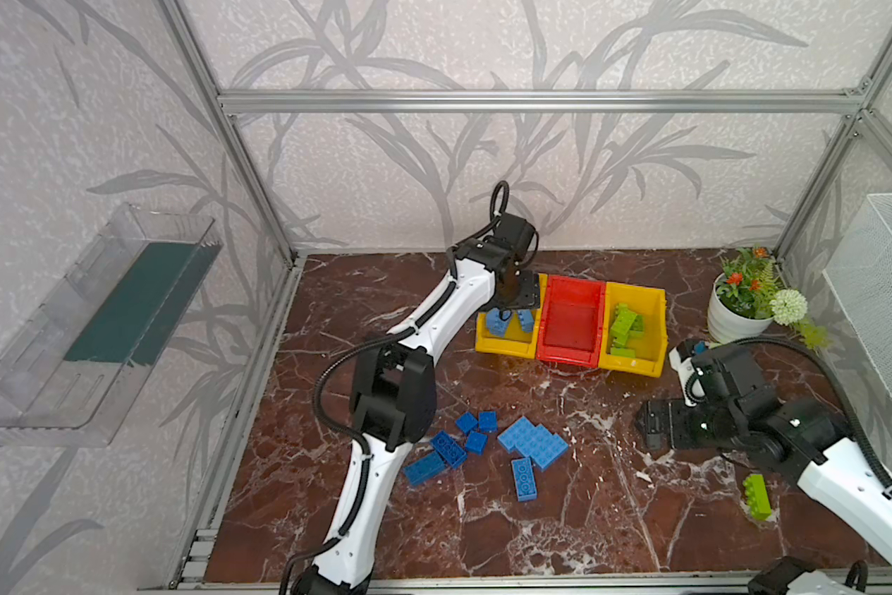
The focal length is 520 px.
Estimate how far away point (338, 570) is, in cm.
64.6
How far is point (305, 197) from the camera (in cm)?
114.5
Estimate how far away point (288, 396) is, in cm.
99.3
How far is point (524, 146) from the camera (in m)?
1.061
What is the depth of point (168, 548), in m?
0.848
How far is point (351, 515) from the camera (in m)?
0.638
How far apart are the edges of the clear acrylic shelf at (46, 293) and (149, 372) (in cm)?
17.0
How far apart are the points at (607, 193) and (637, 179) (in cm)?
7.0
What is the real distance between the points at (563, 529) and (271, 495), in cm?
49.1
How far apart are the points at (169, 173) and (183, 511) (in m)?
0.575
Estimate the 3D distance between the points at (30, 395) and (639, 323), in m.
0.946
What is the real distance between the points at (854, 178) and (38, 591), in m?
1.438
